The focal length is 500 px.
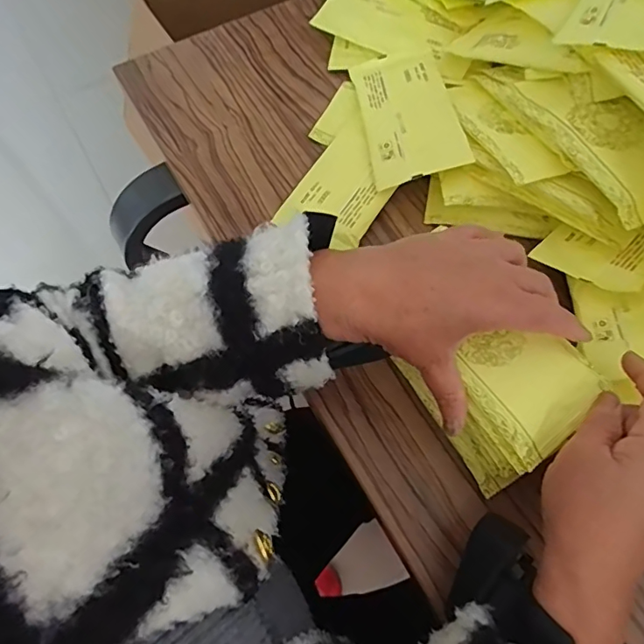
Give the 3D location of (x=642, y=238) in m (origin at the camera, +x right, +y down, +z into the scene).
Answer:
(0.257, -0.067, 0.400)

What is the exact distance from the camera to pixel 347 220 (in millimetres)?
441

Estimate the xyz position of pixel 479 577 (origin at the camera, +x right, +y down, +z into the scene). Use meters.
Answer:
(0.095, 0.155, 0.302)

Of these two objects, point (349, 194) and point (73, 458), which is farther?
point (349, 194)

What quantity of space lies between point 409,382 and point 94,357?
0.226 meters

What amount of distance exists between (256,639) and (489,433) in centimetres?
18.4

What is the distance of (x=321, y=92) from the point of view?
530 mm

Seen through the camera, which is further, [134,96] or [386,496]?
[134,96]

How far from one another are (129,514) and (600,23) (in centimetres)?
48.3

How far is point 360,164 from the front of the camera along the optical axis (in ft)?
1.527

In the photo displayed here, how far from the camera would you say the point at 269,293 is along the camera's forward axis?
284 mm

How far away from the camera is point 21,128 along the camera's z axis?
1883 mm

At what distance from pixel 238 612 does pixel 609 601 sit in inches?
7.55

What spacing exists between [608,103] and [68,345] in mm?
442

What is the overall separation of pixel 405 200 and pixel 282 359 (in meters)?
0.239

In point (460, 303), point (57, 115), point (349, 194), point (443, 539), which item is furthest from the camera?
point (57, 115)

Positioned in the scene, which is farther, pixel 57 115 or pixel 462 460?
pixel 57 115

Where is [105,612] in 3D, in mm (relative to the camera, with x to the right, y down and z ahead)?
(-78, 105, 180)

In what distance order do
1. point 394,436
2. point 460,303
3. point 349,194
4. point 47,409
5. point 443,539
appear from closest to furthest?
point 47,409, point 460,303, point 443,539, point 394,436, point 349,194

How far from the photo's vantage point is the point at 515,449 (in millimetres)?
315

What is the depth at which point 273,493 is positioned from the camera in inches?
14.93

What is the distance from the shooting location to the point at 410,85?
49.3cm

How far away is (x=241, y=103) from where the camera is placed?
0.519 meters
